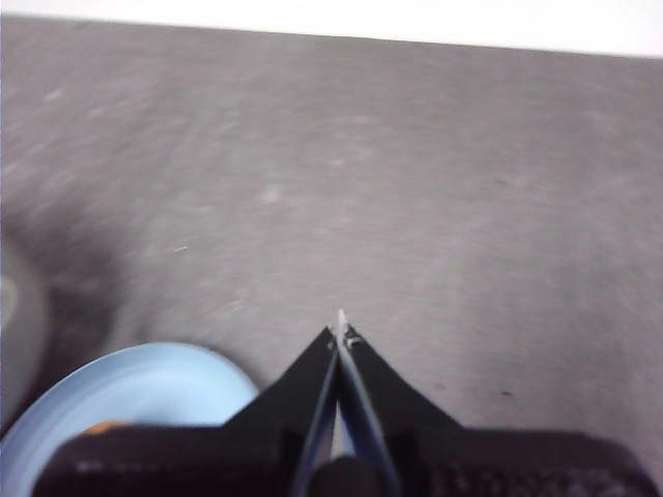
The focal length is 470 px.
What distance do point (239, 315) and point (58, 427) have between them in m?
0.16

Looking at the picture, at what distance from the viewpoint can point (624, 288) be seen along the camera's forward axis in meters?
0.43

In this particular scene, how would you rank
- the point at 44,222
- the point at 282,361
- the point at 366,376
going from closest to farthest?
the point at 366,376 < the point at 282,361 < the point at 44,222

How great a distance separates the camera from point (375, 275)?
1.460 feet

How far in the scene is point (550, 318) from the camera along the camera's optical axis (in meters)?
0.41

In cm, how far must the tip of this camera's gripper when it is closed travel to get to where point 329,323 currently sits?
28.6

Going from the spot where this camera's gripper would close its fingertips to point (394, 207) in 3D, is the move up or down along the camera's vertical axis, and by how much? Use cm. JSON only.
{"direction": "up", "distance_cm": 6.8}

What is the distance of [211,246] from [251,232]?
0.04 meters

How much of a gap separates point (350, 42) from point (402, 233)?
37.1cm

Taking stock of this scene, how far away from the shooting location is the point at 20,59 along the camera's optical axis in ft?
2.26

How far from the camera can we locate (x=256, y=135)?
0.57 m

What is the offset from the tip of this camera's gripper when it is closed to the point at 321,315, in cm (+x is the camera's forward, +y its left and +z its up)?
(28.8, 1.6, -3.6)

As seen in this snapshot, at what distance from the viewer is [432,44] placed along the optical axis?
2.277ft

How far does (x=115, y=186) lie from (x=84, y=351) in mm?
201

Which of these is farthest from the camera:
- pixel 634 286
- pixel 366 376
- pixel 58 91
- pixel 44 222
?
pixel 58 91

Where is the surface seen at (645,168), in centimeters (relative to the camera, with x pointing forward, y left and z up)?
(52.7, -34.4, 8.9)

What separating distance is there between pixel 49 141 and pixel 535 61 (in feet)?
2.13

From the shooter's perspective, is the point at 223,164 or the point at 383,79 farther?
the point at 383,79

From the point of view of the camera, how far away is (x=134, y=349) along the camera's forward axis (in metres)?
0.38

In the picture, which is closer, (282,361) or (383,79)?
(282,361)

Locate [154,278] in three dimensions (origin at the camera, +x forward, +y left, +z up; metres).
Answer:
(0.449, 0.177, -0.030)

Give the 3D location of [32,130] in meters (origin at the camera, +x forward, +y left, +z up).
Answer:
(0.587, 0.384, 0.146)

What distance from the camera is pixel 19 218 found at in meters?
0.50

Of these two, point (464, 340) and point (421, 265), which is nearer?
point (464, 340)

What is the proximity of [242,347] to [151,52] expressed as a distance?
51.2cm

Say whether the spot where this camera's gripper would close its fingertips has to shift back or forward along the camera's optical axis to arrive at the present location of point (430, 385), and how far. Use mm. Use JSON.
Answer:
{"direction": "forward", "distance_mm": 247}

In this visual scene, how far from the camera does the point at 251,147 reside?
1.840 feet
